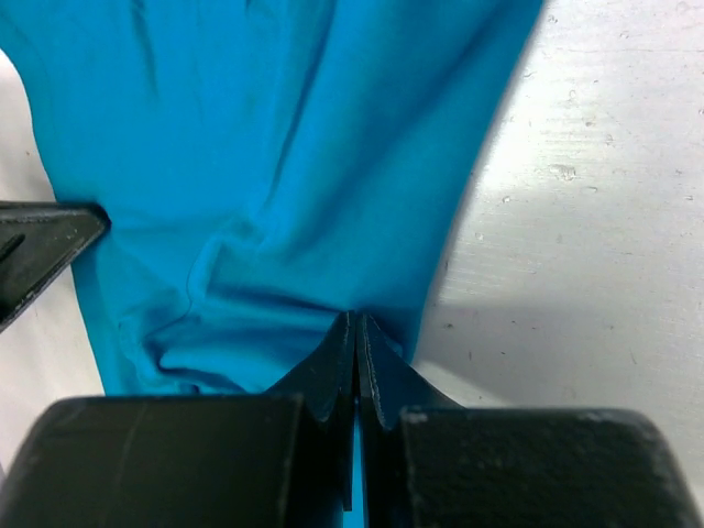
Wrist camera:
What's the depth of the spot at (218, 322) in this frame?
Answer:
approx. 190 mm
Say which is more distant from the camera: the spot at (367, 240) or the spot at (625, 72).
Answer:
the spot at (367, 240)
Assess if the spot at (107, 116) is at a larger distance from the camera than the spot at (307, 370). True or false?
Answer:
true
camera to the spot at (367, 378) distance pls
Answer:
approx. 89 mm
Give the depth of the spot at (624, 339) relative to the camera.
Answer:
approx. 110 mm
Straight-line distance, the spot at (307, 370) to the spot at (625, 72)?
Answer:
approx. 95 mm
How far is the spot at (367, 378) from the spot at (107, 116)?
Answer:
approx. 179 mm
